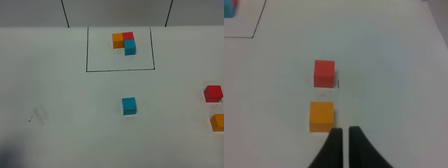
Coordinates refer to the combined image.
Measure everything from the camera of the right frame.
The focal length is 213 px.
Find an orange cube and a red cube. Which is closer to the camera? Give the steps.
Orange cube: pixel (321, 116), depth ≈ 35.4 cm
Red cube: pixel (324, 73), depth ≈ 41.1 cm
Compare the depths: 35.4 < 41.1
Answer: orange cube
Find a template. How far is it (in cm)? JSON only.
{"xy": [228, 11], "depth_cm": 53.2}
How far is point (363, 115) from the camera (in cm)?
40.5
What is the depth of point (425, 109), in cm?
42.2
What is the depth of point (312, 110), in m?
0.36
